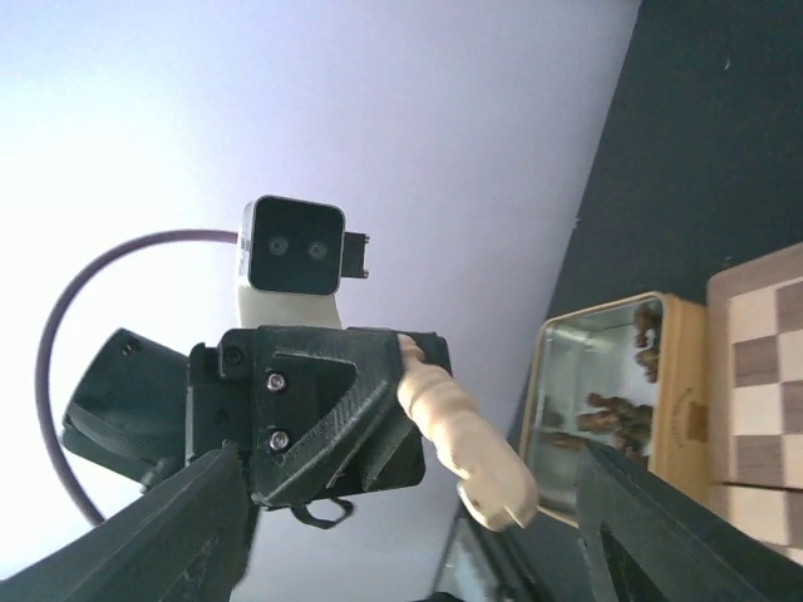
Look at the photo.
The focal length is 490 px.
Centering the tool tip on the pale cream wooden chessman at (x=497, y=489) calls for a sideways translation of 19 mm right.
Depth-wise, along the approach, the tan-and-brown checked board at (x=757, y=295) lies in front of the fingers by 216 mm.
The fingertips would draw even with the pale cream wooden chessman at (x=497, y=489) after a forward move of 6 mm.
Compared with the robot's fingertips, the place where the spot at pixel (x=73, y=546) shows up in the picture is lower.
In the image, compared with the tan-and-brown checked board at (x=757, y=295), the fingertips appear lower.
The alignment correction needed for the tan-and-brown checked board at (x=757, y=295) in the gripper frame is 225 mm right and 61 mm down.
